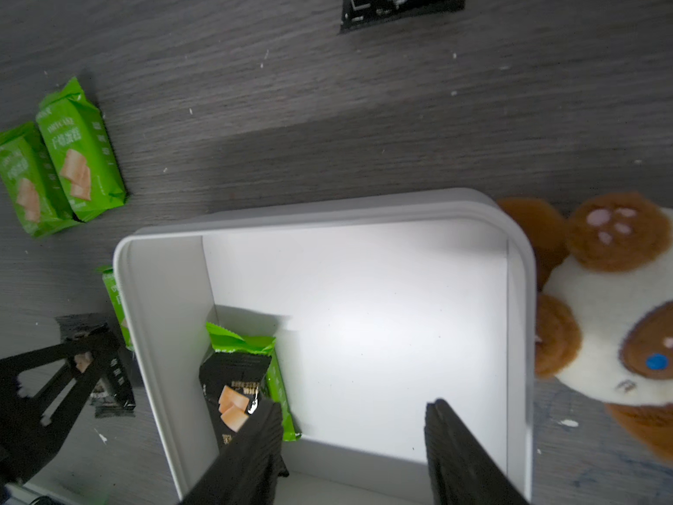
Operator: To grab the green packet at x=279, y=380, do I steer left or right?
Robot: left
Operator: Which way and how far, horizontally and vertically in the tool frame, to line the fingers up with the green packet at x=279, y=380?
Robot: left 5.5 cm / down 7.1 cm
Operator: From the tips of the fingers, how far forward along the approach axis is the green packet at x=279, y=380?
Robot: about 7.2 cm
